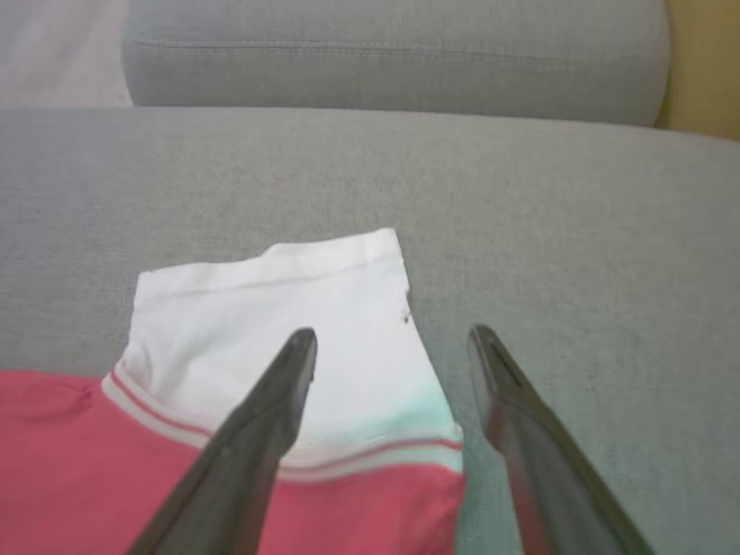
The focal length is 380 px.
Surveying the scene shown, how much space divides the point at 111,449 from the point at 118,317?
72mm

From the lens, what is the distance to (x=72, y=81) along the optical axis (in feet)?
3.12

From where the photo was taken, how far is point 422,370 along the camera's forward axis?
0.16m

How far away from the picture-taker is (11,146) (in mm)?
290

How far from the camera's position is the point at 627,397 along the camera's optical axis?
166mm

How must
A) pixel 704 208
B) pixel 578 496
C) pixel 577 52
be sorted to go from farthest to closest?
pixel 577 52 > pixel 704 208 > pixel 578 496

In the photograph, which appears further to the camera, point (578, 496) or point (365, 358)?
point (365, 358)

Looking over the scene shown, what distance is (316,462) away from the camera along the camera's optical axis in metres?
0.14

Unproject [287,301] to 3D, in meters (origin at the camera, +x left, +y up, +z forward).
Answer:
(0.040, -0.012, 0.187)

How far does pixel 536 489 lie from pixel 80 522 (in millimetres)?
180

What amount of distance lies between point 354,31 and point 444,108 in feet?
0.35

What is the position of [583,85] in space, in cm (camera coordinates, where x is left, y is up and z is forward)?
(-19.6, 17.7, 35.0)

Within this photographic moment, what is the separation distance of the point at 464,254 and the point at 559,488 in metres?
0.15

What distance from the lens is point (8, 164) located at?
28.0 cm

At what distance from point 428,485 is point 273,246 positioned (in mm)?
146

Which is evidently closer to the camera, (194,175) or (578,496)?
(578,496)

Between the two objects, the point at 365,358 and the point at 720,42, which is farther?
the point at 720,42

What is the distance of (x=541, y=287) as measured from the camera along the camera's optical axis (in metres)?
0.19

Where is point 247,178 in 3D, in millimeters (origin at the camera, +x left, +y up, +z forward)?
(77, 62, 248)

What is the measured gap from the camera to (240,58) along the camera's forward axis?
38.7 centimetres

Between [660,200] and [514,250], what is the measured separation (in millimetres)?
98

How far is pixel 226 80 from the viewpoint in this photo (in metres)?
0.40

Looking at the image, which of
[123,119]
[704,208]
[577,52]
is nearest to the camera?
[704,208]
